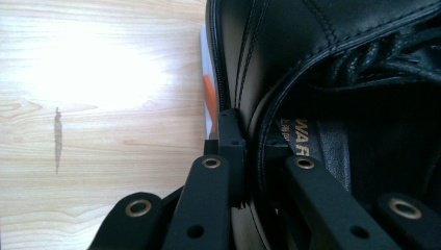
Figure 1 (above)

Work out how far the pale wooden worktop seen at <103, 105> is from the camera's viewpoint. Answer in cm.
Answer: ~33.3 cm.
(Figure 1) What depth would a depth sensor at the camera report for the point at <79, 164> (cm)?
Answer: ~33.0 cm.
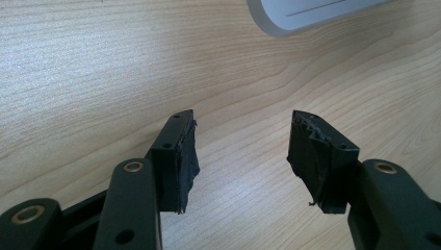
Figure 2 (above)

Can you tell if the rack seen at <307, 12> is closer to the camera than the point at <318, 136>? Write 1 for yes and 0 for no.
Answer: 0
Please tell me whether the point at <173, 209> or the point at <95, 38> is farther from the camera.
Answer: The point at <95, 38>.
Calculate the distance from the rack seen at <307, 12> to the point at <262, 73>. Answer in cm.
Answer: ~5.4 cm.
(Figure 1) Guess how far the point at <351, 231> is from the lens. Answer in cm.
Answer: ~5.1 cm.
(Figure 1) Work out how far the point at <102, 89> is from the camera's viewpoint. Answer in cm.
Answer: ~33.1 cm.
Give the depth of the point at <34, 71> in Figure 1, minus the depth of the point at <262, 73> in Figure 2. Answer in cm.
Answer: 15.9 cm.
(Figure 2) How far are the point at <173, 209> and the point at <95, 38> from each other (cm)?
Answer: ~8.6 cm.
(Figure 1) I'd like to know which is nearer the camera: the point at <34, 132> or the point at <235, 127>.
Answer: The point at <235, 127>.
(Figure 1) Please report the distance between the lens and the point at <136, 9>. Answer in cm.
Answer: ~33.4 cm.
